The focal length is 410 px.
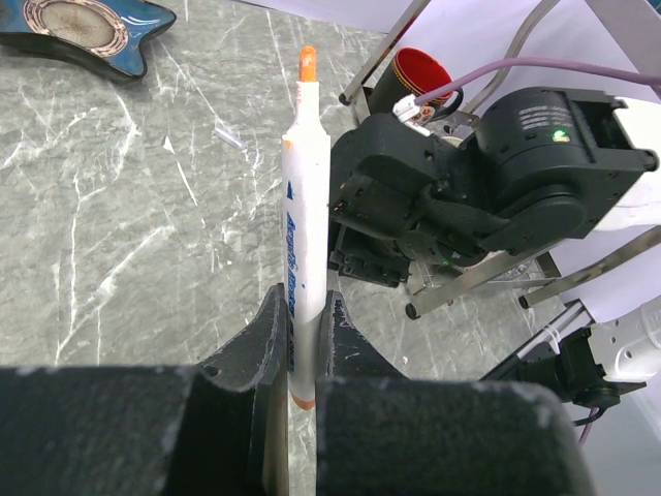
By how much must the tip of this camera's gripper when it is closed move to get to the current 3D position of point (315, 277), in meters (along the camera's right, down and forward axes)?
(0.002, -0.010, -0.036)

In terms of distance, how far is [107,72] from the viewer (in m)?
0.458

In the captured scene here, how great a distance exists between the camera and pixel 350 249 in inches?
13.60

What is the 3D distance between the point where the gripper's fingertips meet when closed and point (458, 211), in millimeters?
128

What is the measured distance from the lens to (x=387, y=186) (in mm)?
236

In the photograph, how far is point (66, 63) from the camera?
0.456 m

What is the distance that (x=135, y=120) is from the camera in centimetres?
46.8

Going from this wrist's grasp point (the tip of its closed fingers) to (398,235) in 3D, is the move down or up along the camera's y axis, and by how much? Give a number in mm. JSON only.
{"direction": "up", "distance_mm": 28}

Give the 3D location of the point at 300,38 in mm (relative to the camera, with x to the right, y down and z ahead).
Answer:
(-52, -382, 724)

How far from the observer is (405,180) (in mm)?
232

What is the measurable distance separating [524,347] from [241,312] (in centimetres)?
46.0

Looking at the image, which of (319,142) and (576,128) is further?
(576,128)

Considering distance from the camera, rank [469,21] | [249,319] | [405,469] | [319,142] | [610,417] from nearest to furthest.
[405,469], [319,142], [249,319], [610,417], [469,21]

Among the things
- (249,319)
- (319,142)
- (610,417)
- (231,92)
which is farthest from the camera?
(610,417)

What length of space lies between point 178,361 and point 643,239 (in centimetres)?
56.2

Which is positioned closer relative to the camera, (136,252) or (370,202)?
(370,202)

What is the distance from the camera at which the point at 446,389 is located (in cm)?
3.3

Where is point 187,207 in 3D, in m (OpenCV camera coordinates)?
(-0.157, -0.048, 0.449)

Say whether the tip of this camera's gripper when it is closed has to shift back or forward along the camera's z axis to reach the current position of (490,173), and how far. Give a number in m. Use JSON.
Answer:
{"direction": "forward", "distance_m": 0.084}

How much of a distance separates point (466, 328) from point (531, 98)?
0.420 metres

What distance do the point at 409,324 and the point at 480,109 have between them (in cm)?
53.1

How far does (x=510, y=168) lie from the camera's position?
213 millimetres

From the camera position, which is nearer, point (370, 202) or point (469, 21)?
point (370, 202)

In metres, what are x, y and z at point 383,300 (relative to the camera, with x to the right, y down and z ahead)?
(0.071, 0.065, 0.529)

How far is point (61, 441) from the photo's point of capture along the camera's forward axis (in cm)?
3.0

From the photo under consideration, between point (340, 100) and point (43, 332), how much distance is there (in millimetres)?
553

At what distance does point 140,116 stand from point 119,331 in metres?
0.261
